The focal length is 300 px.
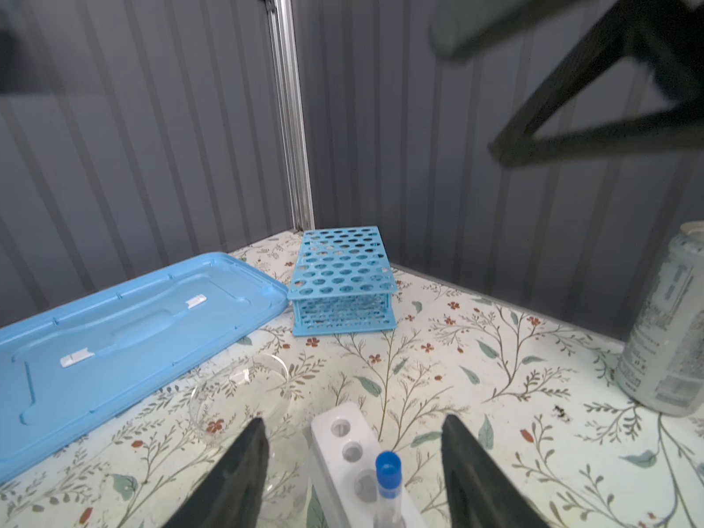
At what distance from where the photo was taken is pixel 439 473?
226 mm

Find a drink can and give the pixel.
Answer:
(698,319)

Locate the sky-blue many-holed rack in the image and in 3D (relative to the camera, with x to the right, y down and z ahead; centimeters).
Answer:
(341, 270), at (-1.3, 0.8, 38.9)

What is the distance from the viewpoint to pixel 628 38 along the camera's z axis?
4.48 inches

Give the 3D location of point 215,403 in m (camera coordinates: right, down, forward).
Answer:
(-0.133, 0.127, 0.290)

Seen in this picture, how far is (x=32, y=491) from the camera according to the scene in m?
0.23

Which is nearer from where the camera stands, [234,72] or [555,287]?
[555,287]

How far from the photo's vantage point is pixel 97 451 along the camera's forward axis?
0.834ft

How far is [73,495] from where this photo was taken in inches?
8.86

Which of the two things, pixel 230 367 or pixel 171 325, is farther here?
pixel 171 325

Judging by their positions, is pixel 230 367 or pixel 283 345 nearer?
pixel 230 367

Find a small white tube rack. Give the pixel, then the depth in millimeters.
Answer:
(341, 427), 217 millimeters

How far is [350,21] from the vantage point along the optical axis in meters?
0.50

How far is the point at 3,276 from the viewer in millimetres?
406

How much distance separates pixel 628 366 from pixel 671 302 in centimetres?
7.1

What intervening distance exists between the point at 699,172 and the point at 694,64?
1.023 ft

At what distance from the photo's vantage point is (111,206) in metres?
0.47

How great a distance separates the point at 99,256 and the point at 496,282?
2.114 ft

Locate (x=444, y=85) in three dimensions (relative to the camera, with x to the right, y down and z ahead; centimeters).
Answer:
(13.5, -24.4, 43.2)

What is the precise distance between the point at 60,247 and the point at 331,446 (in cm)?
50.3
